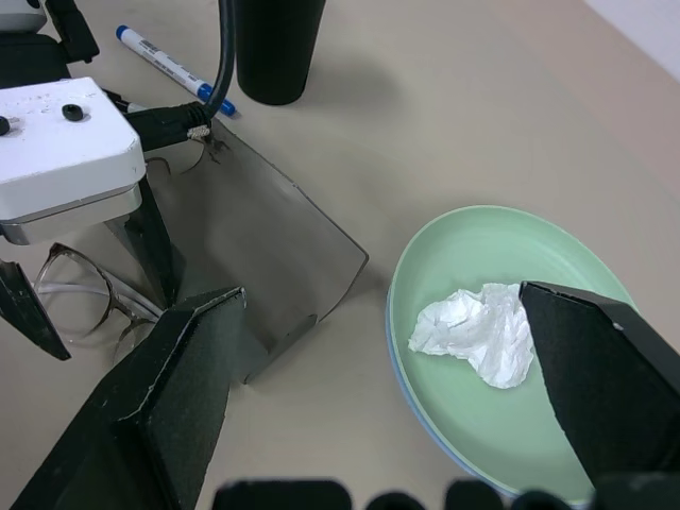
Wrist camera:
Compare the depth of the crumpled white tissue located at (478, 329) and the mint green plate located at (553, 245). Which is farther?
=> The mint green plate.
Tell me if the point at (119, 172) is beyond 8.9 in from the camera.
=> No.
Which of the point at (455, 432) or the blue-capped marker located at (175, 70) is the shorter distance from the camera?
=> The point at (455, 432).
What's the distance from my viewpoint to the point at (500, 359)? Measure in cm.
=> 26.8 cm.
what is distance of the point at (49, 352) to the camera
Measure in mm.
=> 162 mm.
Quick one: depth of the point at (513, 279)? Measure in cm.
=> 30.7 cm.
